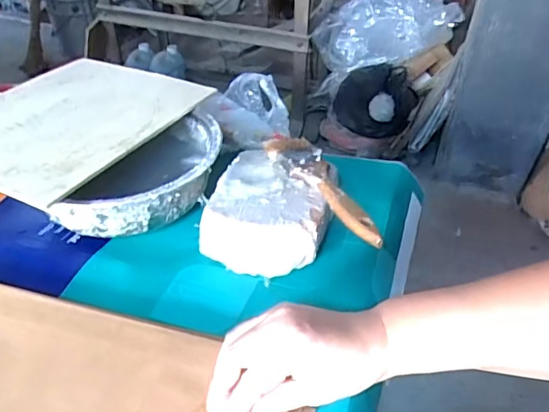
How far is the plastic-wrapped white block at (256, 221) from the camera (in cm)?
51.3
